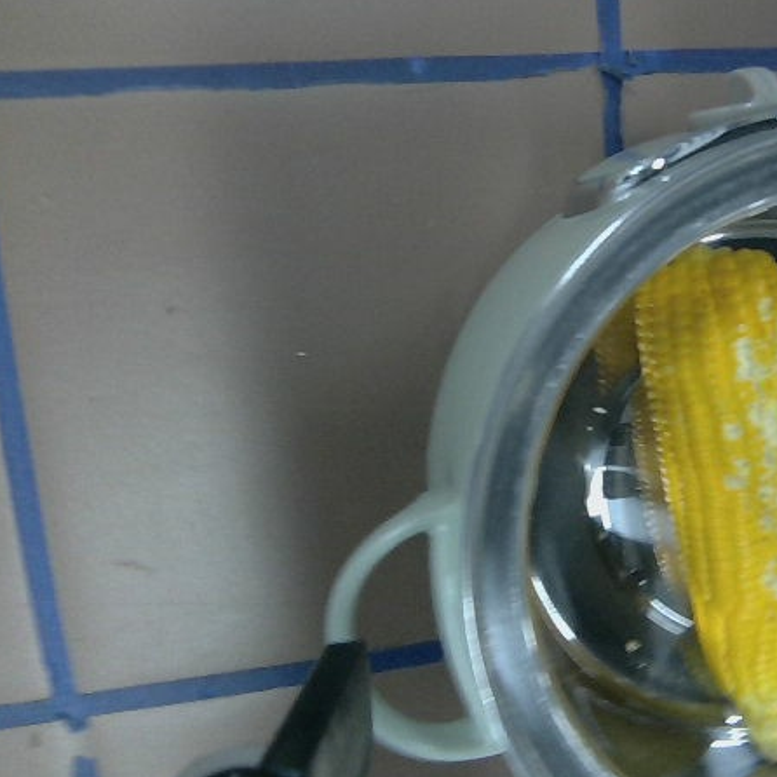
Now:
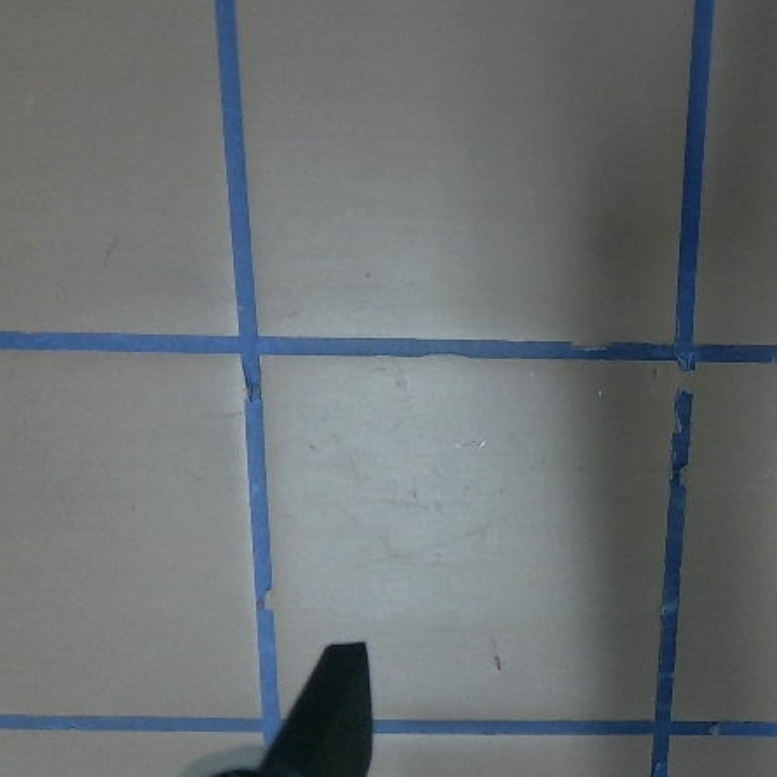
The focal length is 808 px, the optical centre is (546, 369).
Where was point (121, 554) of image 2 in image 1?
out of view
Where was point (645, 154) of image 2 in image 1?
out of view
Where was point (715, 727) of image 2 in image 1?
out of view
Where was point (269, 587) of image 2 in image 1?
out of view
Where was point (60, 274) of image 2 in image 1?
out of view
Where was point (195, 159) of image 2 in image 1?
out of view
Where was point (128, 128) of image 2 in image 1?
out of view
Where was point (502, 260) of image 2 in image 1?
out of view
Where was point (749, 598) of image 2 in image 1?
out of view
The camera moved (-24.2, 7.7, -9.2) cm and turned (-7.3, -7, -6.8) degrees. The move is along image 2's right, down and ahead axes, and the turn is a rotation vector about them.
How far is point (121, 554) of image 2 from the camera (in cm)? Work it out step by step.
In image 1: out of view, so can't triangulate
Depth ≈ 46.8 cm
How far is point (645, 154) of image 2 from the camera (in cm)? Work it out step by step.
In image 1: out of view, so can't triangulate
Depth ≈ 42.4 cm
